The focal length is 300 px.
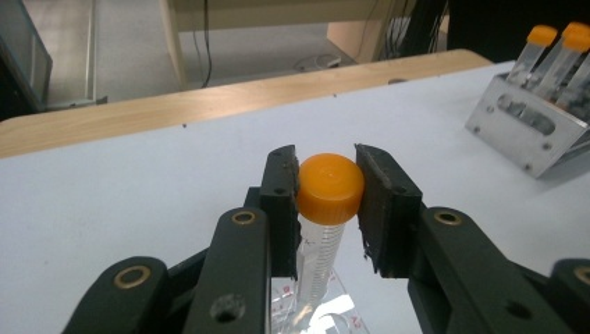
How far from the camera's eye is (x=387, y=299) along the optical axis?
218 mm

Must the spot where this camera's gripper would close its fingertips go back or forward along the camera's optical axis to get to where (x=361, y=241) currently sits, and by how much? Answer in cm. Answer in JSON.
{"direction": "forward", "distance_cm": 14.0}

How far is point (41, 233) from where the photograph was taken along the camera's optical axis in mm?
230

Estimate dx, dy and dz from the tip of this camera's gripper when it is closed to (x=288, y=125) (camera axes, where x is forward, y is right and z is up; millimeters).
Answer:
(243, -17, 50)

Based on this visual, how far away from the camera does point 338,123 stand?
36.8 cm

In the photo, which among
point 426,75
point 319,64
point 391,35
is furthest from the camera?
point 319,64

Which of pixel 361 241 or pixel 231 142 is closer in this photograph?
pixel 361 241

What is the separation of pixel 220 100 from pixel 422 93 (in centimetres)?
28.9

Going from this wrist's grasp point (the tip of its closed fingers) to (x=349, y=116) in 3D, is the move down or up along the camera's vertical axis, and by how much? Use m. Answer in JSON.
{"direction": "up", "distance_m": 0.066}

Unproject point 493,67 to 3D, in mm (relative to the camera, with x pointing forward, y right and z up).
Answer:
(533, 354, 177)

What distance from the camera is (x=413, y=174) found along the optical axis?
31.5 centimetres

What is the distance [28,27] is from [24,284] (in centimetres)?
168.0

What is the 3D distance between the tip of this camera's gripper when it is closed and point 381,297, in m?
0.15

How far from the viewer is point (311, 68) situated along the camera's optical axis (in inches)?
75.80

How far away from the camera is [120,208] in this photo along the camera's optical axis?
25.3cm

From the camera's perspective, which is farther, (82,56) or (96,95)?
(82,56)

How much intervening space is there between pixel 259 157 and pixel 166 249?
4.95 inches

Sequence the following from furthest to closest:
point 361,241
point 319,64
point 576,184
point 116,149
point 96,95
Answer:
point 319,64, point 96,95, point 576,184, point 116,149, point 361,241

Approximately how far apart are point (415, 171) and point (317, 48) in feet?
6.74

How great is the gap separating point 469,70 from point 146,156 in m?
0.52

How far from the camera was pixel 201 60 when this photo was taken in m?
1.58

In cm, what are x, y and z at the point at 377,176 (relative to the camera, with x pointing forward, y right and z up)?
(8.6, 2.4, -0.3)

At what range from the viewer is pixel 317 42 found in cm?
224.8

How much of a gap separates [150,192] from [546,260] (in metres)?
0.35

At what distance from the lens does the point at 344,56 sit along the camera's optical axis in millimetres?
2121

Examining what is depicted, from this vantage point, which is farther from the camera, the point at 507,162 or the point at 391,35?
the point at 391,35

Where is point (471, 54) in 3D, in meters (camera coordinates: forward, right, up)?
(0.611, 0.360, 0.229)
